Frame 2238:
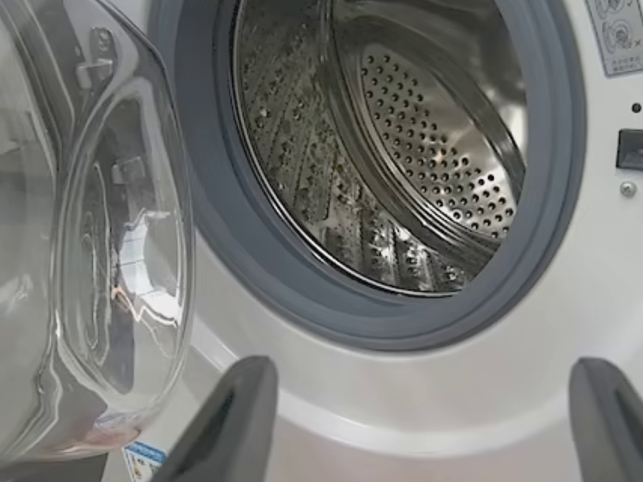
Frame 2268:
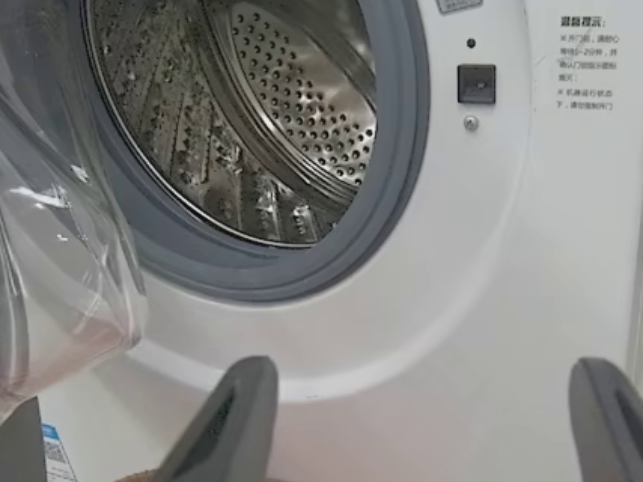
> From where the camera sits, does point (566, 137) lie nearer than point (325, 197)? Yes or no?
yes
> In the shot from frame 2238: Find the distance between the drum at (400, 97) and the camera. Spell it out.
eighty-seven centimetres
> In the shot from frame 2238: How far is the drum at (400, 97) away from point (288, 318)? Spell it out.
thirty-eight centimetres
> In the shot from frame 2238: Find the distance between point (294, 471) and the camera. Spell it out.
sixty-two centimetres
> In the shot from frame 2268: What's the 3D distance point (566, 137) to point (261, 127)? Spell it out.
fifty-seven centimetres
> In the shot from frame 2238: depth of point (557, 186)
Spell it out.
forty-two centimetres
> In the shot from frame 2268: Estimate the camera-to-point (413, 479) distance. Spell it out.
fifty-four centimetres
